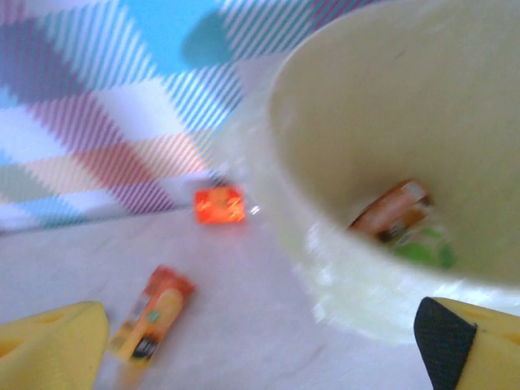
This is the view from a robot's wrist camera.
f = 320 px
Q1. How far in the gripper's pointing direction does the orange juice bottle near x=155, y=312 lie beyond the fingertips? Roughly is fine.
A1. 24 cm.

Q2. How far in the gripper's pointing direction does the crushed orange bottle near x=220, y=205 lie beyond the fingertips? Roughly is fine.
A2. 37 cm.

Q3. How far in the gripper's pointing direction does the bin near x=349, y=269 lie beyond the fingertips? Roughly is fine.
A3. 7 cm.

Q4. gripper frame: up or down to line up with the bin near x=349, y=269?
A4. Down.

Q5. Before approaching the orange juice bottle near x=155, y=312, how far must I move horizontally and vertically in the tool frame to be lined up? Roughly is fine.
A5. Left by 14 cm; down by 25 cm.

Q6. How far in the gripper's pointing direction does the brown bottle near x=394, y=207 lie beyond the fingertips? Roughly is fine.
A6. 31 cm.

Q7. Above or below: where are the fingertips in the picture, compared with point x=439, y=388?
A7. Above.

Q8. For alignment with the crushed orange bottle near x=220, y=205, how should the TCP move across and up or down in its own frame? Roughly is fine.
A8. Left by 6 cm; down by 16 cm.

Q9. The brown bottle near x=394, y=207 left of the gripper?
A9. No.

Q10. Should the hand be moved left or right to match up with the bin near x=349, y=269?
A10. Right.

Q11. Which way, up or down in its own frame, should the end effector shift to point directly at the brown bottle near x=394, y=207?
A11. Down.

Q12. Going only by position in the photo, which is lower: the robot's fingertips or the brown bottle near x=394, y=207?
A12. The robot's fingertips.

